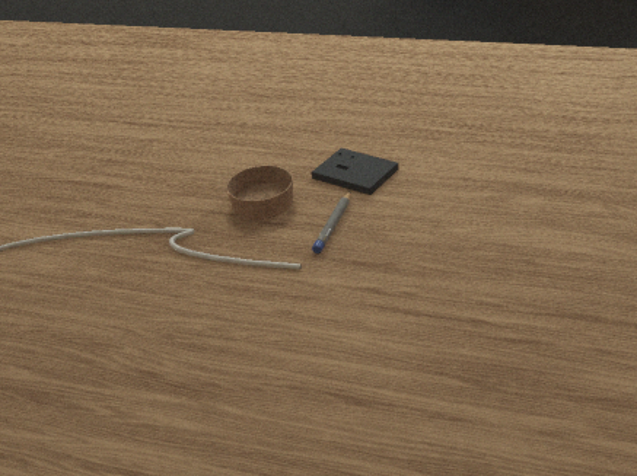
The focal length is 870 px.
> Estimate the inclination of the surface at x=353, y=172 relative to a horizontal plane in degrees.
About 1°
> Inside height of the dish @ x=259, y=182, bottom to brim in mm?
About 21 millimeters
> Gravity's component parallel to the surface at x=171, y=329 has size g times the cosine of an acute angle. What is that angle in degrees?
About 90°
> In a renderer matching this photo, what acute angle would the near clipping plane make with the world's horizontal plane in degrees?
About 55°
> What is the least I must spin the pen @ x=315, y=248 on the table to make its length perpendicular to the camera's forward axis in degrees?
About 70°
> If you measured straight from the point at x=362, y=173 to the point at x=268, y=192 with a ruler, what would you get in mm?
About 106 millimeters
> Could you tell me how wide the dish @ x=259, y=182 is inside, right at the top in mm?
About 70 millimeters
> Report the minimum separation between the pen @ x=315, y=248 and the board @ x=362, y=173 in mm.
About 9 millimeters
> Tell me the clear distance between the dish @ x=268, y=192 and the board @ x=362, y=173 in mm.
About 33 millimeters
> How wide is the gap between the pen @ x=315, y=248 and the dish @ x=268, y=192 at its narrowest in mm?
About 52 millimeters
